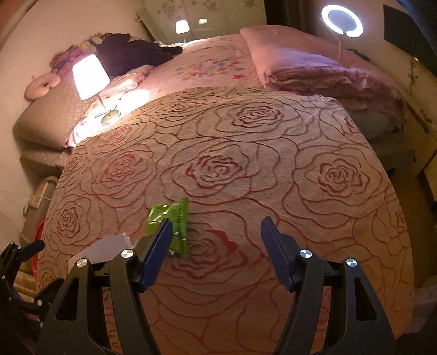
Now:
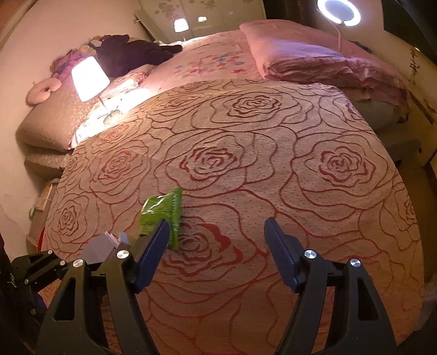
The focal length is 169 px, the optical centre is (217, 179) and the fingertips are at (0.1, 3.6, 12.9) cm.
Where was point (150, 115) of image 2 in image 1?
[154, 119]
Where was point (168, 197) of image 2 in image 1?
[175, 207]
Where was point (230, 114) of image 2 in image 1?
[234, 123]
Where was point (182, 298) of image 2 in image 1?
[191, 299]
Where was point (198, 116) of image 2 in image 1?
[203, 123]
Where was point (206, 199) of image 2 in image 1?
[213, 206]
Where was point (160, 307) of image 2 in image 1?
[169, 309]
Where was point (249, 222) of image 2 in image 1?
[254, 229]
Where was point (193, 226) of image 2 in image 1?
[201, 232]
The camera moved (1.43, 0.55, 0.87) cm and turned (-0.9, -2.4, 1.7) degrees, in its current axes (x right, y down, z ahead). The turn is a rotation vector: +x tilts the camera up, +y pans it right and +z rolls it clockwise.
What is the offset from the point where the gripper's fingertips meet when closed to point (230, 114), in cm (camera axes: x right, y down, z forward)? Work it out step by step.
Same point in image 1: (234, 123)
Lens distortion: small
Without the rotation = (234, 123) rotated by (0.9, 2.4, -1.7) degrees = (240, 119)
Shift in x = 240 - 230 = 10 px
Pixels from centre = 240 - 217 = 23 px
Depth = (focal length · move right - pixels from centre · move ahead) / shift = (169 · 1.43 - 23 · 0.87) / 10 = (241.67 - 20.01) / 10 = 221.66 / 10 = 22.2 cm
Right of the camera ≈ 1.8 cm
Down from the camera ≈ -9.1 cm
From the fingertips = (right, down, depth) - fingertips = (1.8, -9.1, 22.2) - (0.1, 3.6, 12.9) = (1.7, -12.7, 9.3) cm
Between the fingers? no
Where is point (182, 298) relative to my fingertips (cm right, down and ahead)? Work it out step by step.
Same point in image 1: (191, 299)
Lens distortion: too large to triangulate
Depth by eye ≈ 11.4 cm
Right of the camera ≈ -2.9 cm
Down from the camera ≈ 9.9 cm
From the fingertips = (right, down, depth) - fingertips = (-2.9, 9.9, 11.4) - (0.1, 3.6, 12.9) = (-3.0, 6.3, -1.5) cm
Between the fingers? no
